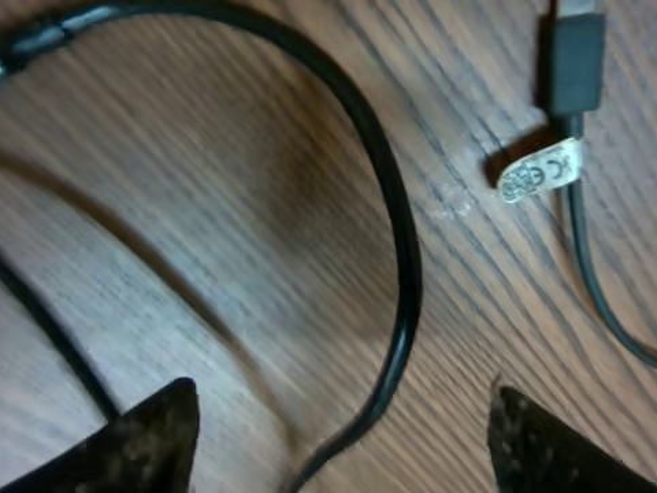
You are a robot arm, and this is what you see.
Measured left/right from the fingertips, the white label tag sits 4.9 cm to the right.
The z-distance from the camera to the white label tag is 11.1 cm.
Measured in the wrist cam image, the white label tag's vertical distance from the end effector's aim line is 4.0 cm up.
